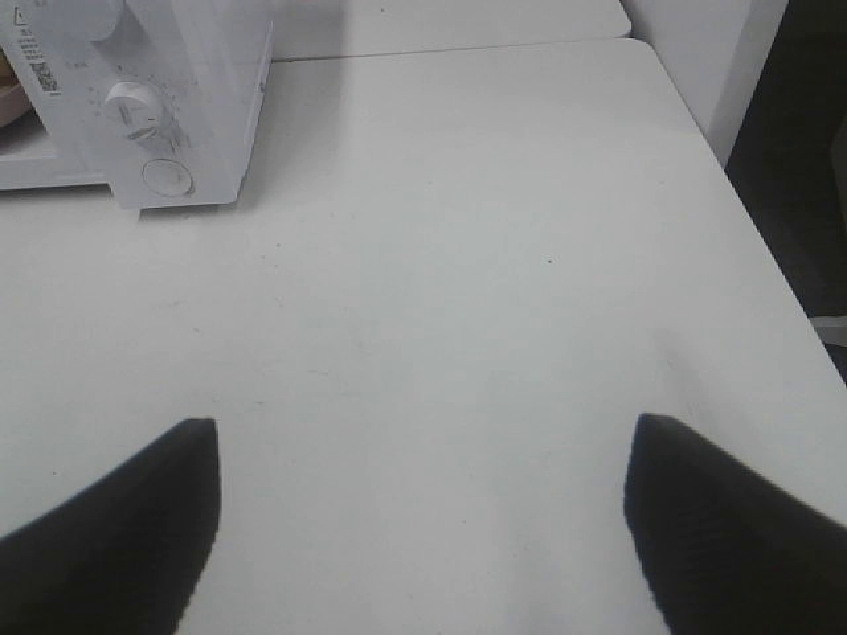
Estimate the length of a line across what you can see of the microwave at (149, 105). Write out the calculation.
Actual size ≈ 19.4 cm
Edge pixels: (32, 105), (261, 105)
Size in pixels = 261 - 32 = 229 px
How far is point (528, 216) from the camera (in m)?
0.529
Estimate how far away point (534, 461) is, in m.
0.388
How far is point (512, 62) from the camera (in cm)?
68.2
